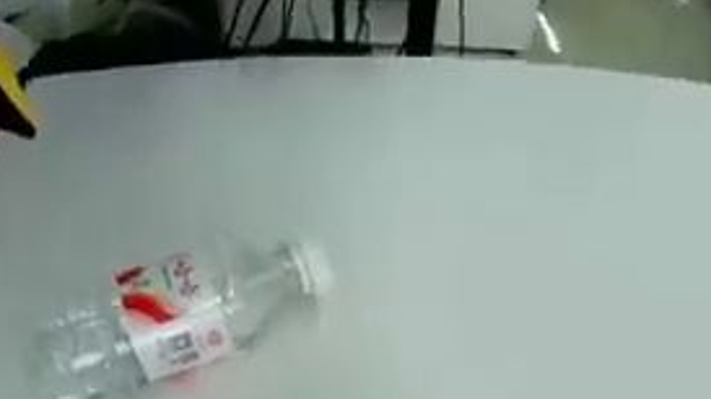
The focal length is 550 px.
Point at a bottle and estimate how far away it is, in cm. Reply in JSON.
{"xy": [177, 314], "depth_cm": 26.4}
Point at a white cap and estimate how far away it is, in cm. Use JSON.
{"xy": [310, 257], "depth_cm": 30.2}
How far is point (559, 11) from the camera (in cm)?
236.8
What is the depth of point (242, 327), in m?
0.28
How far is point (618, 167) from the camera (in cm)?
41.2
